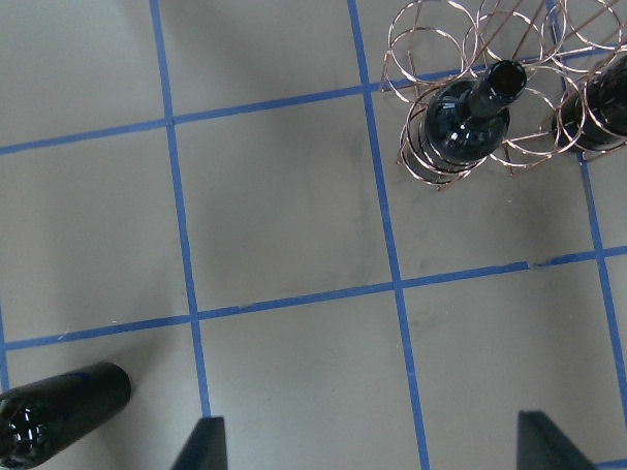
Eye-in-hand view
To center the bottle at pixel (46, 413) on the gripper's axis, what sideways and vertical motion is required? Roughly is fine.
To center the bottle at pixel (46, 413) on the tool axis, the gripper moves 10 in to the left and 4 in down.
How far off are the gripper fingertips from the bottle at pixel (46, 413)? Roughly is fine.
Measured at the fingertips, my distance to the bottle at pixel (46, 413) is 15 in.
